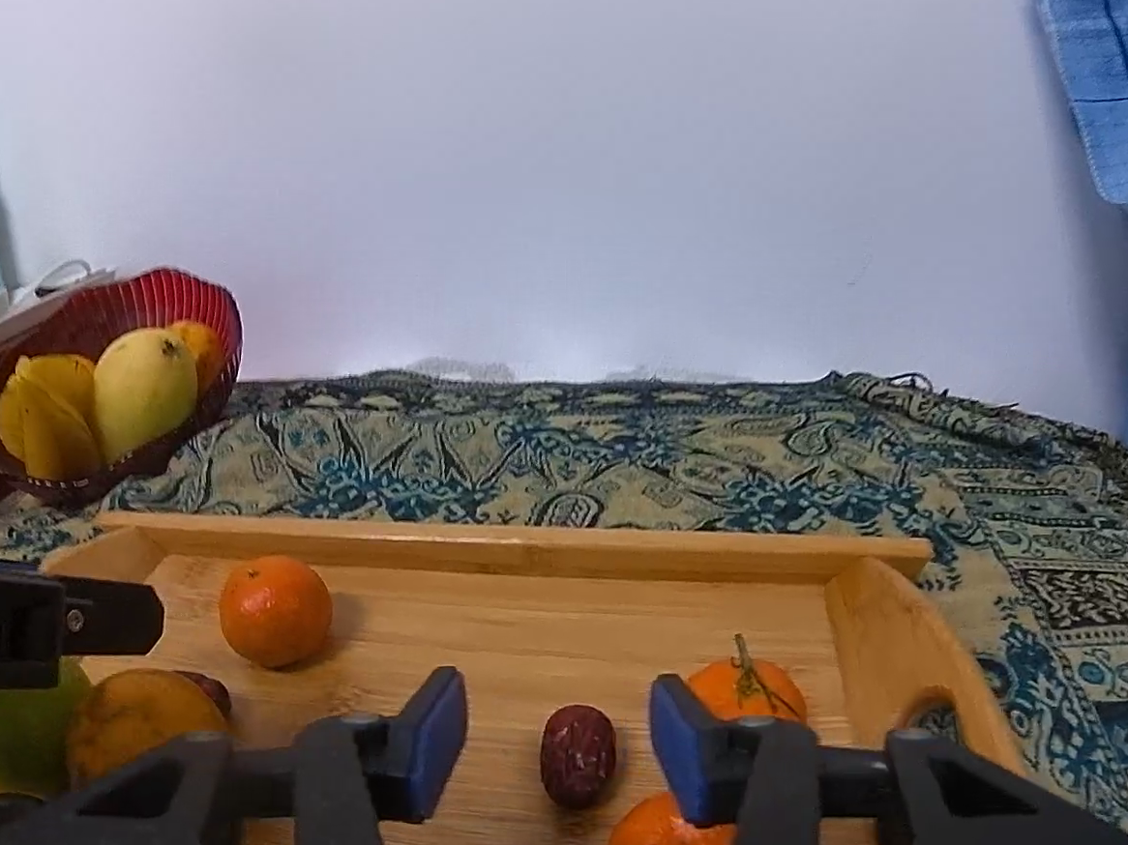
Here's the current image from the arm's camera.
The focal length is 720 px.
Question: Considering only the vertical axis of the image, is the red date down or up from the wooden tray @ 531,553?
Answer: Down

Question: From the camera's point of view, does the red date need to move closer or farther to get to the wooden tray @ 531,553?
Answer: Farther

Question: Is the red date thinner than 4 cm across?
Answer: Yep

